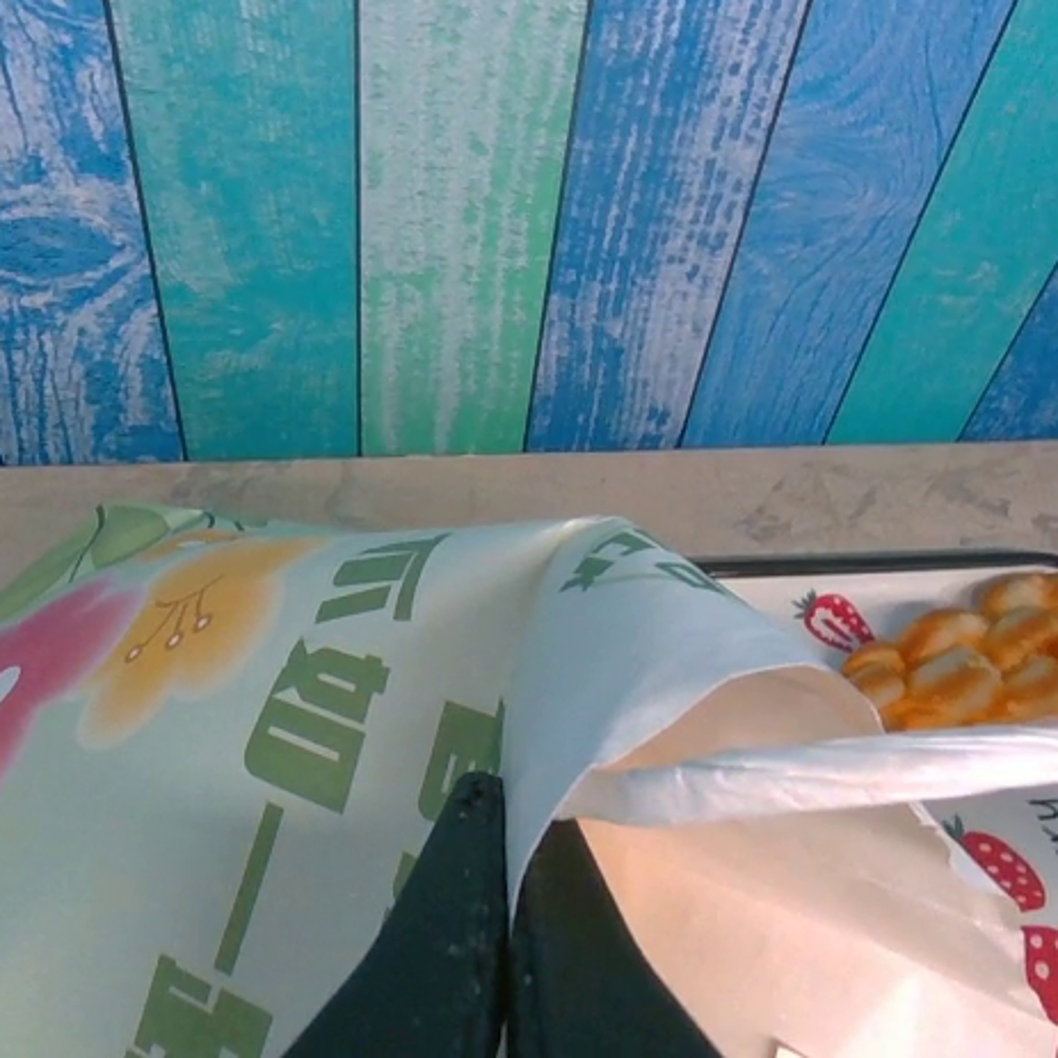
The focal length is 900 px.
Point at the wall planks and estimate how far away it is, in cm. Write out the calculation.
Position in the image: (451, 188)
Endpoints: (359, 207), (556, 207)
Size in pixels = 556 - 359 = 197 px
Actual size ≈ 9.2 cm
Distance from the camera = focal length · actual size / size in pixels = 900 · 9.2 / 197 = 42.0 cm
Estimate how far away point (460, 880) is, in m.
0.069
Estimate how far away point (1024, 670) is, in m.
0.389
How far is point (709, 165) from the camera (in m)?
0.419
